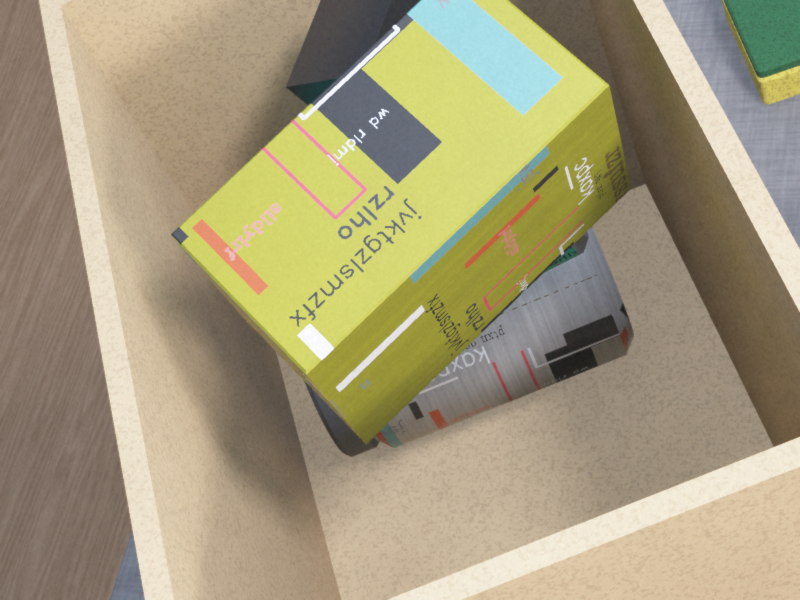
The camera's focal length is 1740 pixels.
nearest to cam (the box @ (413,203)|the point at (650,399)): the box @ (413,203)
farther from camera (the point at (790,561) vs the point at (717,231)): the point at (717,231)
true distance the point at (650,399) to the box @ (413,203): 23.5 cm
Distance (the point at (790,561), the point at (327,390)): 14.6 cm
depth at the point at (327,390): 52.6 cm
